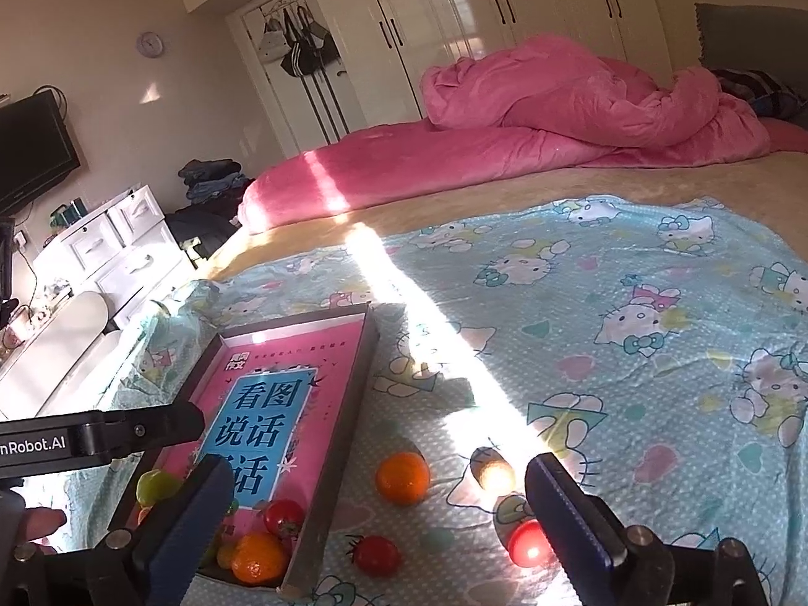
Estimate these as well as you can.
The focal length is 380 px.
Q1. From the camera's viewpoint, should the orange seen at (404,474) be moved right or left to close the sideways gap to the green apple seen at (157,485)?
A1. left

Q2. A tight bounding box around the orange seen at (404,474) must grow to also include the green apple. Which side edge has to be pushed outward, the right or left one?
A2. left

